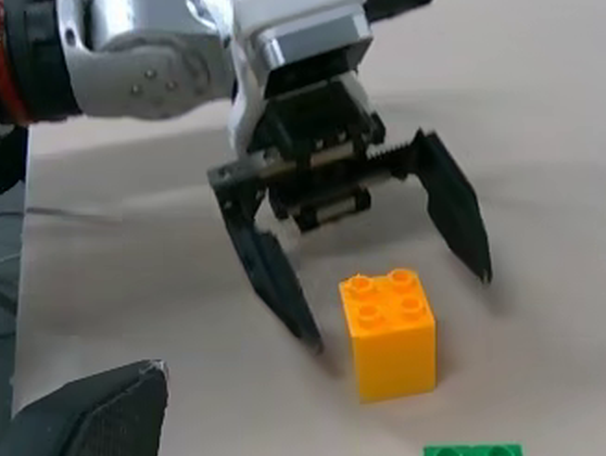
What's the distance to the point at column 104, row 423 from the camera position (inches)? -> Around 3.0 in.
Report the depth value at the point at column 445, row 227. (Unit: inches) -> Maybe 12.8 in.
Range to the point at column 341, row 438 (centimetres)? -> Its depth is about 26.7 cm.
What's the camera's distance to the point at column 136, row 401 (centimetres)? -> Approximately 8.7 cm.
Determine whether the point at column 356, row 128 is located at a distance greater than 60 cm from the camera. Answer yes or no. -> no
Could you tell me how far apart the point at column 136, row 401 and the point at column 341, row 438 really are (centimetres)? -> It comes to 19.2 cm.
